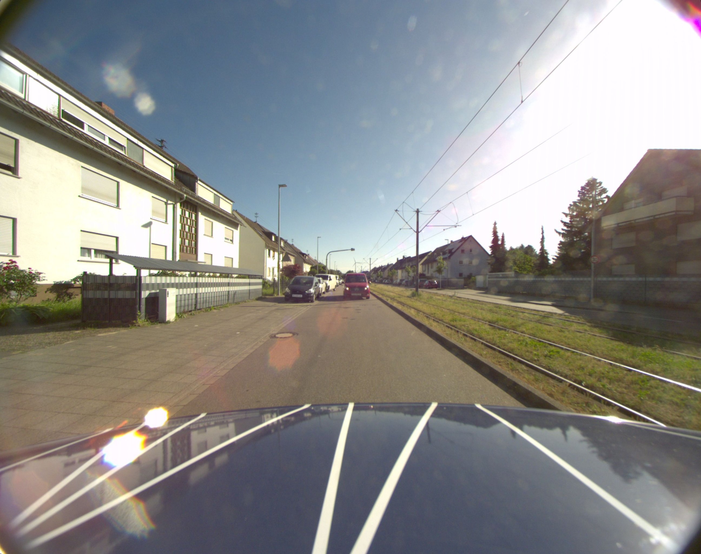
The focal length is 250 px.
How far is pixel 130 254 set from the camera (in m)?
13.0

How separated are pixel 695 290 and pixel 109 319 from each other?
2618 cm

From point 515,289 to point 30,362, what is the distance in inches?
1252

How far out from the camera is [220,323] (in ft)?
27.4

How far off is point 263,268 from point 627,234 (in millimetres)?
38426

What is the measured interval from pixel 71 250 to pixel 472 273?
61178mm

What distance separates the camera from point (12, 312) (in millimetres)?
6436

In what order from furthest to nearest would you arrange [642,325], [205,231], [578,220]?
[578,220]
[205,231]
[642,325]

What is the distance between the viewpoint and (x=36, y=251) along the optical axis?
9.09 metres

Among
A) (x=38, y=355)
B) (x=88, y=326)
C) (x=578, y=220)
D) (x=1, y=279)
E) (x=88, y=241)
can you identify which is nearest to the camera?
(x=38, y=355)

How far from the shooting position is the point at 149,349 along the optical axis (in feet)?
17.6

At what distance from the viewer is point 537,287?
2307cm

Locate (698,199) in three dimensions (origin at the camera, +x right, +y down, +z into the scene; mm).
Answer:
(23514, -5426, 16677)

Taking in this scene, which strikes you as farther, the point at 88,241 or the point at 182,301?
the point at 88,241

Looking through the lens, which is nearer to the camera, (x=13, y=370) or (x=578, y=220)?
(x=13, y=370)

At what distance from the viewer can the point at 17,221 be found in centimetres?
855

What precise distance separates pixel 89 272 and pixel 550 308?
82.2ft

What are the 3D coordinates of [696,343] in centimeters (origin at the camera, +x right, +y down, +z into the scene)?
(883, 163, 631)

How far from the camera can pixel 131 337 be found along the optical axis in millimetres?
6078

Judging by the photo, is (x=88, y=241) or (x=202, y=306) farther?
(x=88, y=241)

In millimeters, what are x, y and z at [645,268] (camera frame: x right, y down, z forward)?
(23628, -928, 19820)

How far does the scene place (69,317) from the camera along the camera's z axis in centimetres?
748

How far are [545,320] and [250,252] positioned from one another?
108ft
